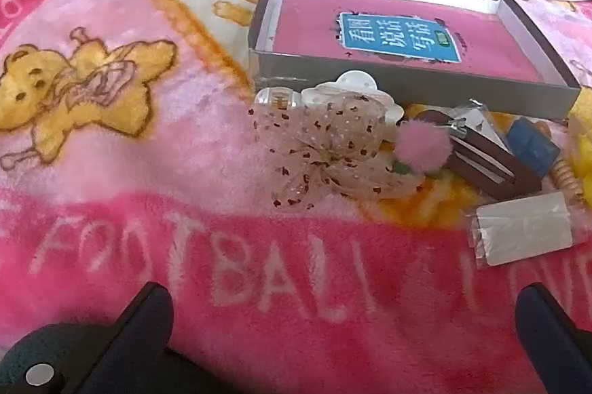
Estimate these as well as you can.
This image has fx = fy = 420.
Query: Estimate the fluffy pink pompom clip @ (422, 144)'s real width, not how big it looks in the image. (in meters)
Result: Just about 0.040m.
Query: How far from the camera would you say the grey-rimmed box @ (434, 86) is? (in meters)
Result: Looks like 0.337m.
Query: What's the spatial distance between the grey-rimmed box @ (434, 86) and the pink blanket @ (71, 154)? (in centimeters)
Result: My estimate is 29.3cm.
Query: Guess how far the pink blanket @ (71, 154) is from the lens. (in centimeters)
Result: Estimated at 26.5cm.
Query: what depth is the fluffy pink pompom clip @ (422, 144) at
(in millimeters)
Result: About 275mm.
